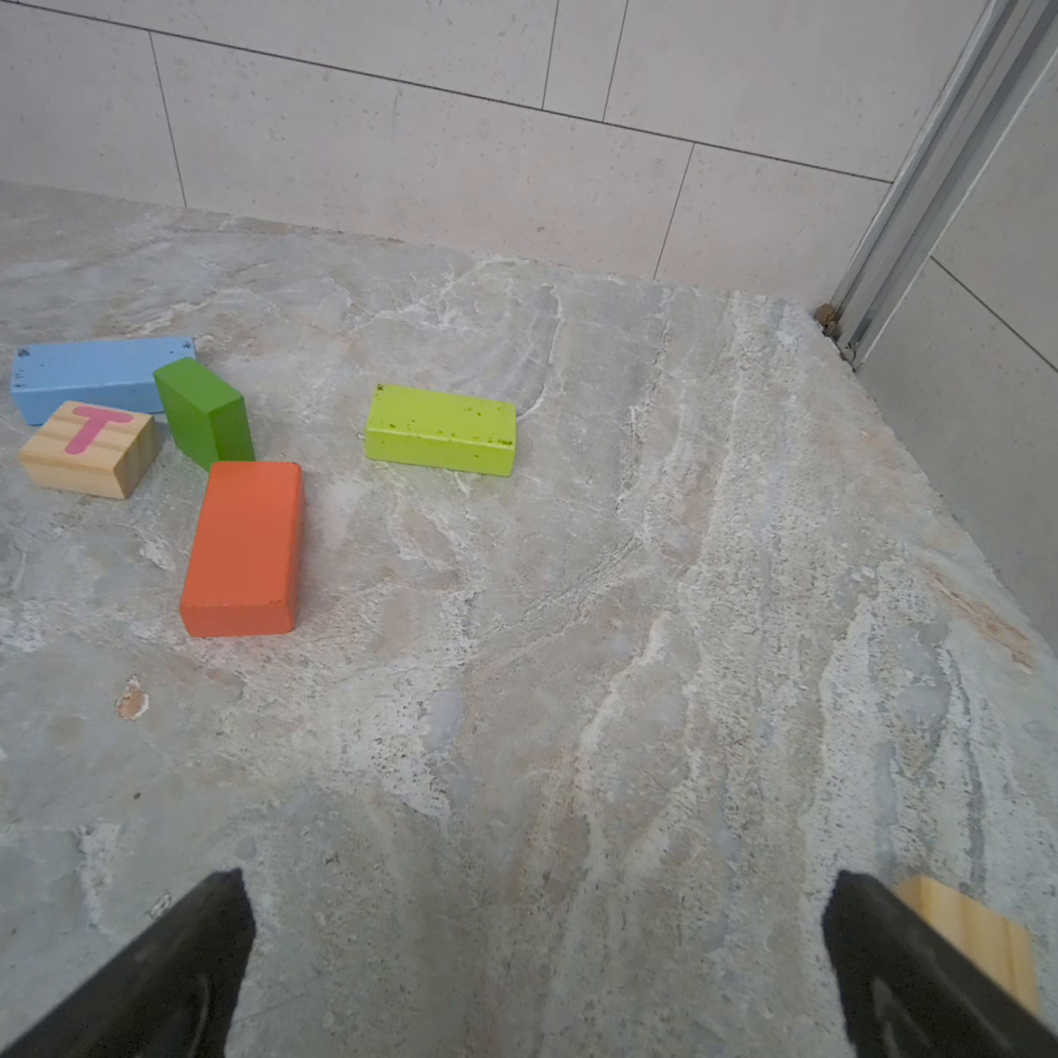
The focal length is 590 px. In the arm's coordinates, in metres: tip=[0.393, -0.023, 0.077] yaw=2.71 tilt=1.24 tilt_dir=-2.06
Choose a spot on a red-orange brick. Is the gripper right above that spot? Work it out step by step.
Red-orange brick: at (240, 550)
Going straight down, the gripper lands at: (482, 1000)
Gap right in the image ~ -0.086 m
Gap up in the image ~ 0.107 m
Image right, in the arm's axes = (cos(yaw), sin(yaw)) = (cos(2.71), sin(2.71)) = (-0.908, 0.418)
Image up, in the arm's axes = (-sin(yaw), cos(yaw)) = (-0.418, -0.908)
Move = gap right * image right + gap up * image up = -0.086 * (-0.908, 0.418) + 0.107 * (-0.418, -0.908) = (0.033, -0.133) m
Goal = tip + move = (0.393, -0.023) + (0.033, -0.133) = (0.426, -0.156) m
Distance to move = sqrt(0.033**2 + (-0.133)**2) = 0.137 m
Lined up (within 0.02 m)? 0.137 >= 0.02, so no
